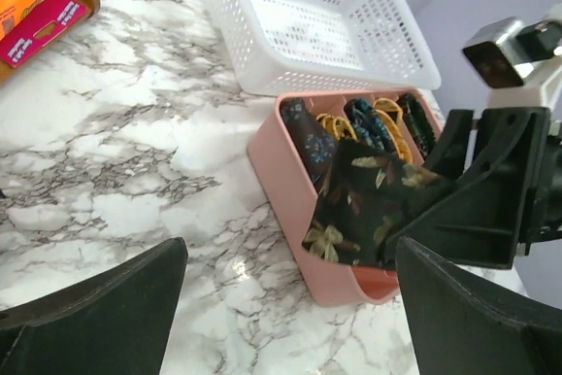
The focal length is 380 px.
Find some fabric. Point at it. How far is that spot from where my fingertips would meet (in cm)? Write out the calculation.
Where the fingertips would meet: at (288, 248), depth ≈ 14.9 cm
Fabric: at (374, 192), depth ≈ 22.6 cm
Forward = object depth - fingertip depth = 22.6 - 14.9 = 7.7 cm
Right of the fingertips ≈ 4.8 cm
Down from the fingertips ≈ -2.3 cm
Straight-line distance = √(forward² + right² + down²) = √(7.7² + 4.8² + (-2.3)²) = 9.4 cm
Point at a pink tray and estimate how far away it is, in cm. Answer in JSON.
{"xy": [335, 285], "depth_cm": 38.0}
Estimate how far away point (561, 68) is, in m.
0.239
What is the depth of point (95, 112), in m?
0.360
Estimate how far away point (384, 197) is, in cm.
22.7
